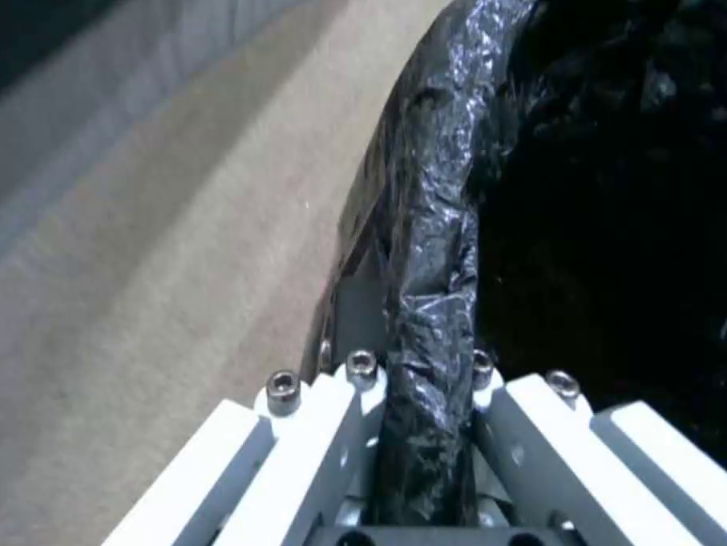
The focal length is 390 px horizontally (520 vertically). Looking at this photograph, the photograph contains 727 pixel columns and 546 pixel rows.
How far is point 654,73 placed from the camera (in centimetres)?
17.0

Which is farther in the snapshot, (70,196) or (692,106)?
(70,196)

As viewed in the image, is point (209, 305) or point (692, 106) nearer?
point (692, 106)

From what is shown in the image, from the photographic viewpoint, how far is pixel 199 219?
49.7 cm

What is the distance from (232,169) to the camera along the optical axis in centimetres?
53.6

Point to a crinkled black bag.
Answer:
[430,248]

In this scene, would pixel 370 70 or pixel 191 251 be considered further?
pixel 370 70

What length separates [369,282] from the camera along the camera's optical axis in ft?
0.379

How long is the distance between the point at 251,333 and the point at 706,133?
1.357 feet

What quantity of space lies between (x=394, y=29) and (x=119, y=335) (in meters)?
0.594

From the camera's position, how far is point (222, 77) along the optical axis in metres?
0.582

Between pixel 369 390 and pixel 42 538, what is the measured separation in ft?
1.369

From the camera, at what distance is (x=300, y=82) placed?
2.049 feet

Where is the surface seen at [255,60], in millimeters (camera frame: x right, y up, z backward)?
(-172, 253, -615)

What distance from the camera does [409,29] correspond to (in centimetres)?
73.3

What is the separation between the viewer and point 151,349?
426 millimetres

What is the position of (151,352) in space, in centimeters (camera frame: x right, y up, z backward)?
(-23.3, -6.6, -42.5)

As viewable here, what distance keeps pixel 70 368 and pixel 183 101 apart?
0.983 ft
